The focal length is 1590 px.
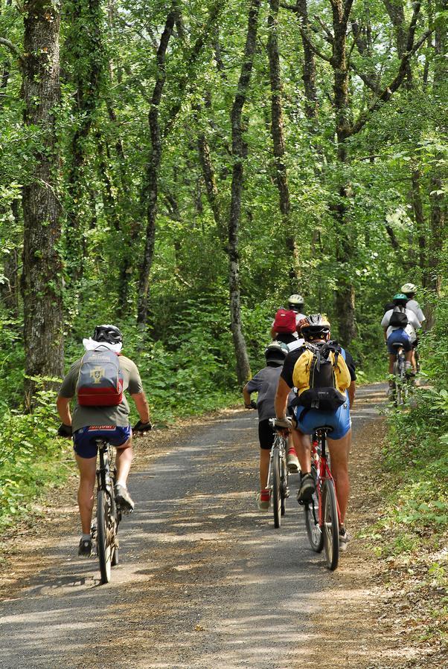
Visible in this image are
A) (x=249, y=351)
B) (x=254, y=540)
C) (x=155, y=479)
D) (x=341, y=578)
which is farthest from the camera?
(x=249, y=351)

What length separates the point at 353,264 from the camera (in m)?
46.3

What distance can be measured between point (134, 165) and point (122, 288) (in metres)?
3.95

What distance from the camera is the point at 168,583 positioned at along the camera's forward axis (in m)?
13.6

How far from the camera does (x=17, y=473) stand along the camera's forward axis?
21781 mm

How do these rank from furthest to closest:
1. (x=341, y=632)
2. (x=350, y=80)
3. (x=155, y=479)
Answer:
(x=350, y=80), (x=155, y=479), (x=341, y=632)

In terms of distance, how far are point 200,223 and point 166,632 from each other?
40891 mm

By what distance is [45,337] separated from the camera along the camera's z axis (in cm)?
2698

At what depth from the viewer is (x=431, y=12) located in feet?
88.7

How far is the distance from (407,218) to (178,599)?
135ft

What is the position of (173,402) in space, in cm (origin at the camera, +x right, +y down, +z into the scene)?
(-121, 164, 3828)

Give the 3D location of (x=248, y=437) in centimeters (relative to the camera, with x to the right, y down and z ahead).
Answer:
(44, 188, 2916)

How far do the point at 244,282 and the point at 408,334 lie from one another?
64.1 feet

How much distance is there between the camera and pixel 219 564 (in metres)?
14.5

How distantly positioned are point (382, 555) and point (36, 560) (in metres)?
3.58

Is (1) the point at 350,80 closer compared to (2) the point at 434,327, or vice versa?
(2) the point at 434,327

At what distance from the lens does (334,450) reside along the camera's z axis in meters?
14.0

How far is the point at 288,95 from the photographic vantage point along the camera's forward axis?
163 ft

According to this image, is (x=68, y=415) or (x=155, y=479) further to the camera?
(x=155, y=479)

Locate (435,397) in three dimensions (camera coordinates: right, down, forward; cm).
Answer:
(249, 74, 1875)

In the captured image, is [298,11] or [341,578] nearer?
[341,578]

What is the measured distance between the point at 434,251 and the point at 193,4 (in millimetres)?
12818

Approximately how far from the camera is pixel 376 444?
25.4 meters
